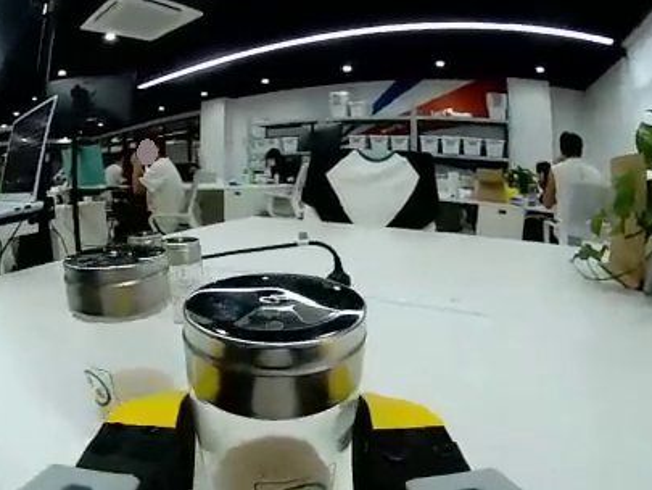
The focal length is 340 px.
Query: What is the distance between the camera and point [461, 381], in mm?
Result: Close to 252 millimetres.
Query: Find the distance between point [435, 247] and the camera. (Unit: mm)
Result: 770 millimetres or so.
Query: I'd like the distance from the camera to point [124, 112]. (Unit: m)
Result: Point [124, 112] sits about 1.663 metres away.
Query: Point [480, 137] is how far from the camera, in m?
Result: It's roughly 4.346 metres from the lens.
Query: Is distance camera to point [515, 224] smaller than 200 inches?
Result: Yes.
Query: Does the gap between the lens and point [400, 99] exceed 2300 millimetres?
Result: Yes.
